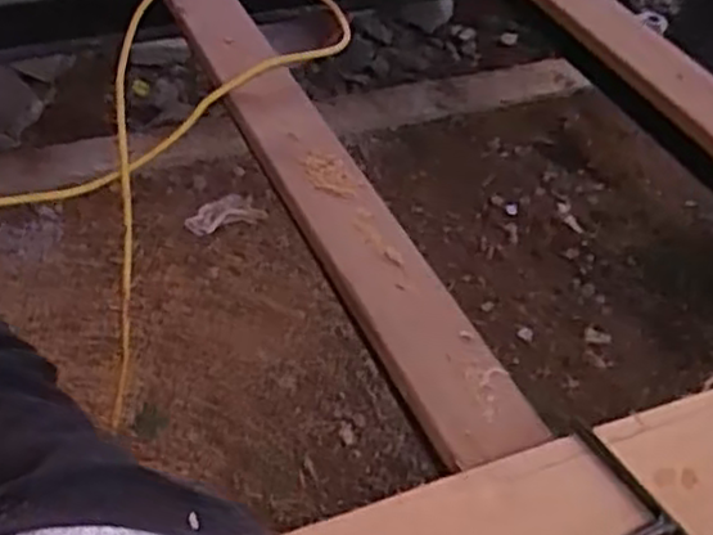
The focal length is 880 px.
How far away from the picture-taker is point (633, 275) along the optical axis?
240.7 cm

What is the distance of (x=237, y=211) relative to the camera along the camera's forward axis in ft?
7.575

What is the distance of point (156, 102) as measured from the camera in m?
2.618

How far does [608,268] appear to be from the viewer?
2416 mm

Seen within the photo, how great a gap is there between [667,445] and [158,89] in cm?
225.1

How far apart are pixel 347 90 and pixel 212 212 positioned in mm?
737

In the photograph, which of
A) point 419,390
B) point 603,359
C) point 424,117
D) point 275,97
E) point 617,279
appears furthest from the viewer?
point 424,117

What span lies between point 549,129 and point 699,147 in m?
1.787

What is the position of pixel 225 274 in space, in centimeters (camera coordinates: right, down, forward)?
(-33.0, 1.7, 217.1)

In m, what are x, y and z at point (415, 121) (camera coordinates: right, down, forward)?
(0.171, -0.452, 2.780)

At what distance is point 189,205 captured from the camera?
2.420 meters

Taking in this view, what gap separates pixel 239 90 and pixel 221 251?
4.195ft

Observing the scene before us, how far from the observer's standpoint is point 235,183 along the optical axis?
2.420 m

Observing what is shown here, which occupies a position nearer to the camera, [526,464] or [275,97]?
[526,464]

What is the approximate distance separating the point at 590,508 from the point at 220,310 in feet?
5.018

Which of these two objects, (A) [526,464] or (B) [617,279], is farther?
(B) [617,279]

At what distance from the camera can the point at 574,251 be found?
247.0cm

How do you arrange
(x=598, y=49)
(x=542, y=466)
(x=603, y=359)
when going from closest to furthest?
(x=542, y=466) < (x=598, y=49) < (x=603, y=359)

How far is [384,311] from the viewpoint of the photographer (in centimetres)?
82.3

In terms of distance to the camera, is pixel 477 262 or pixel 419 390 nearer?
pixel 419 390

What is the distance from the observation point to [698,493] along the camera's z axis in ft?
2.320

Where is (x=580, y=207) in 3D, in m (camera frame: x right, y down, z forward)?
(0.615, -0.170, 2.605)

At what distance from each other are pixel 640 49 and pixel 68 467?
3.724 ft
